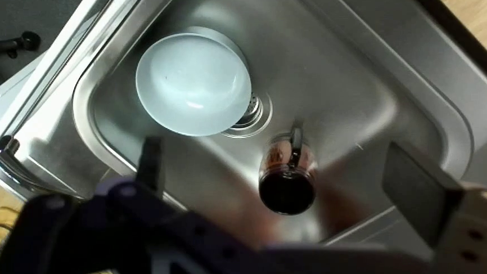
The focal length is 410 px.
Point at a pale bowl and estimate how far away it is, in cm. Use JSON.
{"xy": [193, 82], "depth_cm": 69.3}
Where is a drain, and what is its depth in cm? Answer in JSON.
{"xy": [255, 109], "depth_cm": 70.0}
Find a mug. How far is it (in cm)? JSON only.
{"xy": [287, 176], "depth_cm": 63.4}
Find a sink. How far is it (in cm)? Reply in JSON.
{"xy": [310, 41], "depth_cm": 62.3}
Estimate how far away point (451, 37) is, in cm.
49.4
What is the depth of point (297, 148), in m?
0.67
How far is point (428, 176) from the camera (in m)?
0.13
